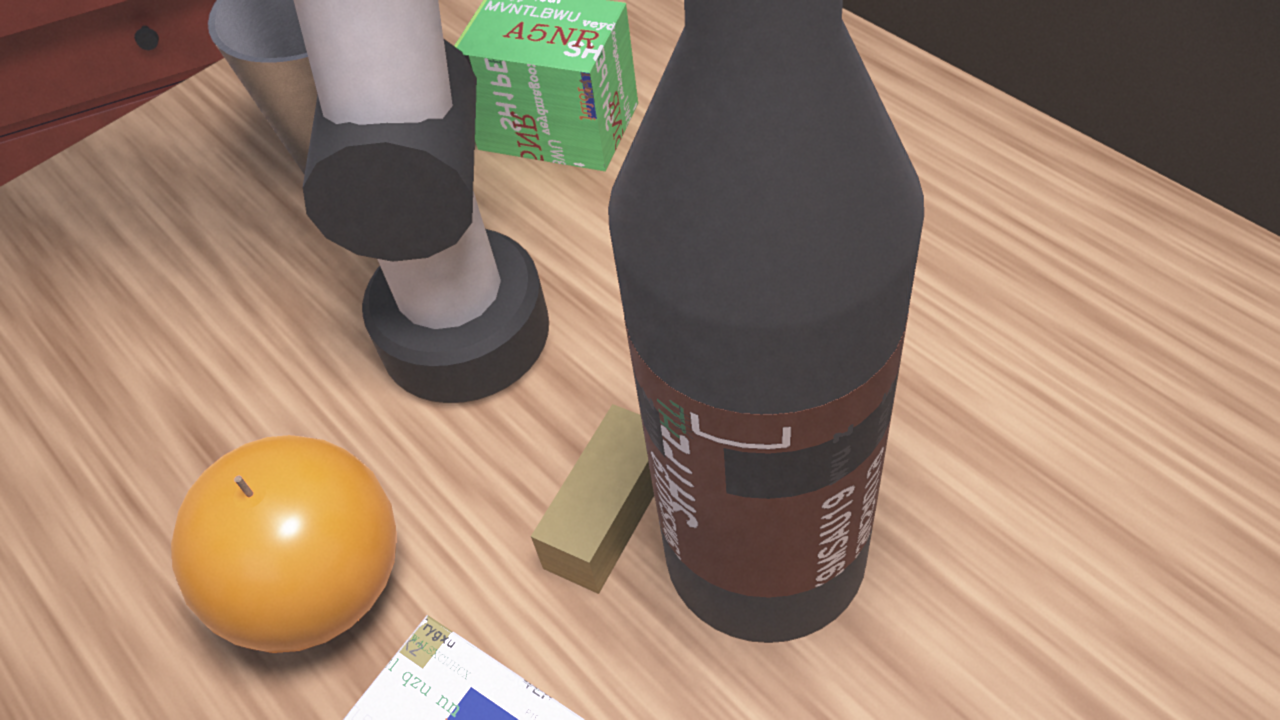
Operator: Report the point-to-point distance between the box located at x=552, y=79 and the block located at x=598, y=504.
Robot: 20.9 cm
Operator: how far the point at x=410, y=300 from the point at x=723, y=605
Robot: 17.2 cm
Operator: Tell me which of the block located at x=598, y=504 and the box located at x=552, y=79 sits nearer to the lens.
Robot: the block
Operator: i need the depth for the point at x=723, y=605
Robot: 37.6 cm
